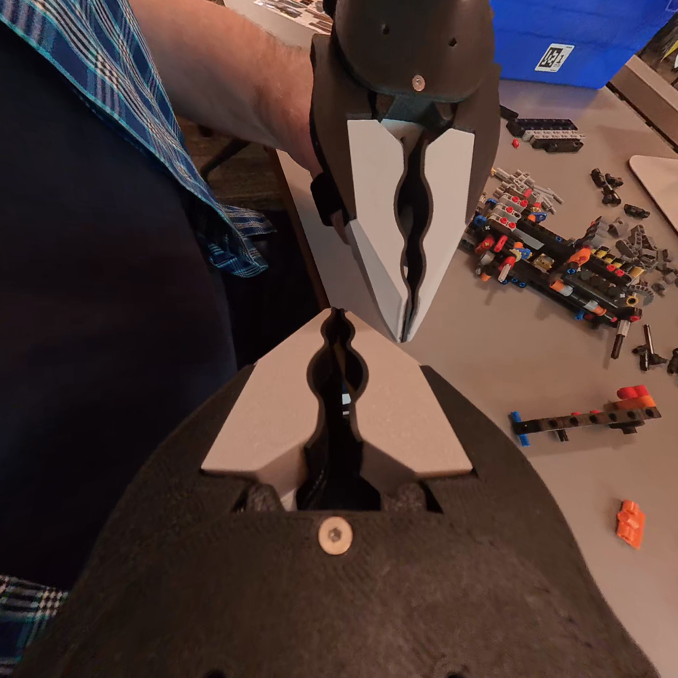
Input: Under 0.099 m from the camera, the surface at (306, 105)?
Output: No
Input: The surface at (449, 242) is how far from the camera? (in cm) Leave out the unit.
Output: 13.9
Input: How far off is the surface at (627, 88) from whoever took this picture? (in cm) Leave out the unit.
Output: 48.5
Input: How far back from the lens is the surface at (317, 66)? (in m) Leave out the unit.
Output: 0.117
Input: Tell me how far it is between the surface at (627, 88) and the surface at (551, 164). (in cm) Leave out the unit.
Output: 33.7
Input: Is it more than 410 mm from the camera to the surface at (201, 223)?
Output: No
